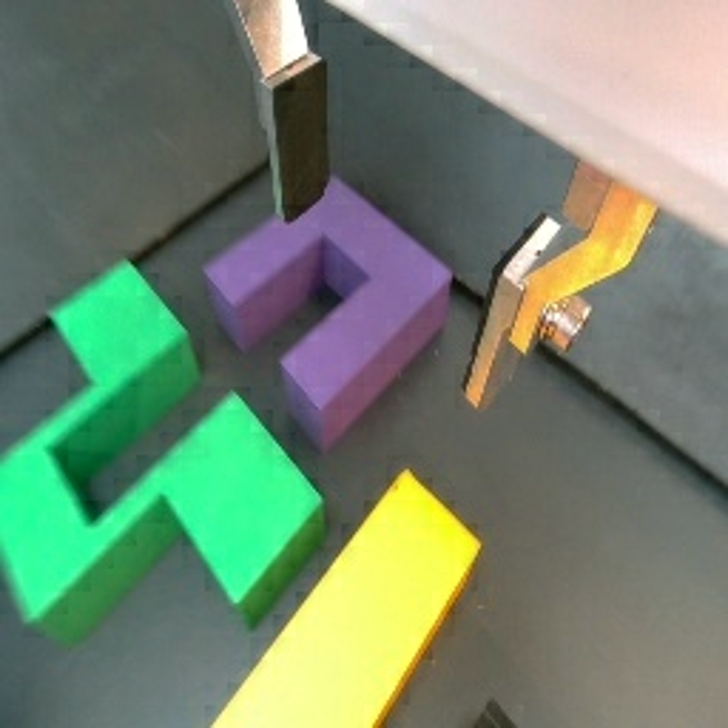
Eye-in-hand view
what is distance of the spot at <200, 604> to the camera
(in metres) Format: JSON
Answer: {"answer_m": 0.193}
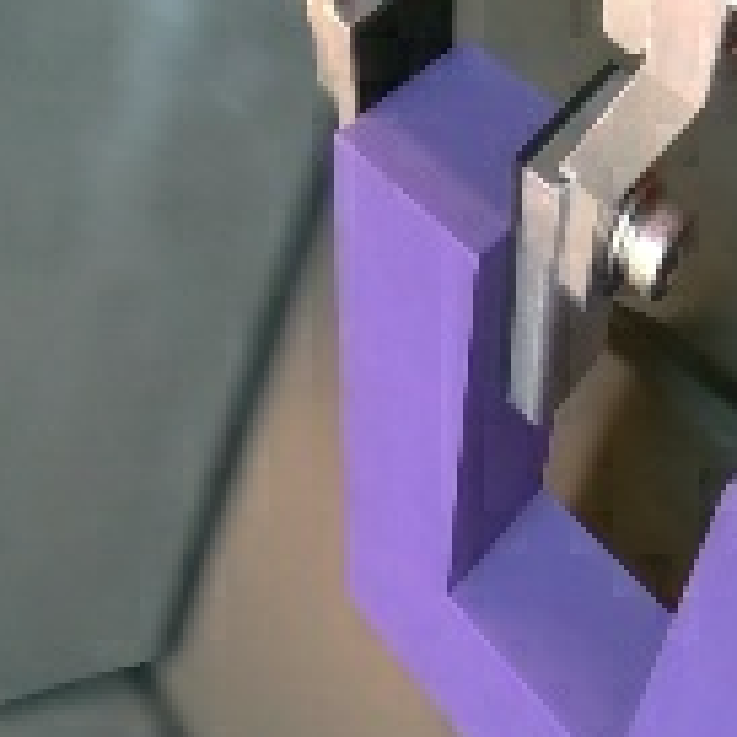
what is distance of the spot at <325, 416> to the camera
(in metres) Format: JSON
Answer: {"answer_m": 0.337}
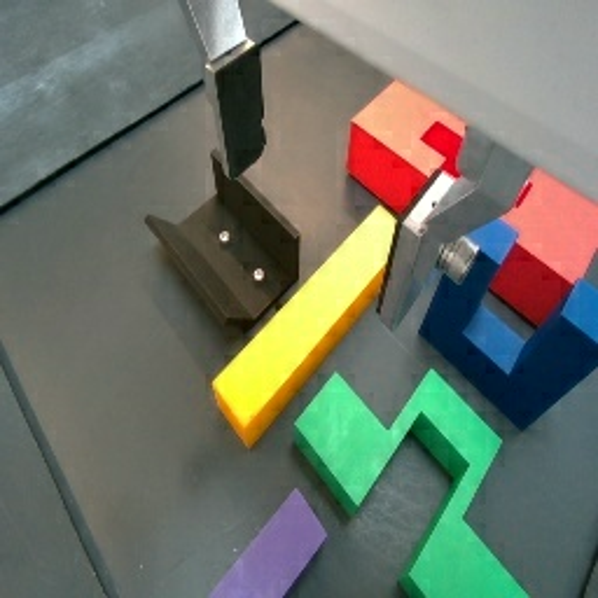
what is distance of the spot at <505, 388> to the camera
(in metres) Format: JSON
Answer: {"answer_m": 0.284}
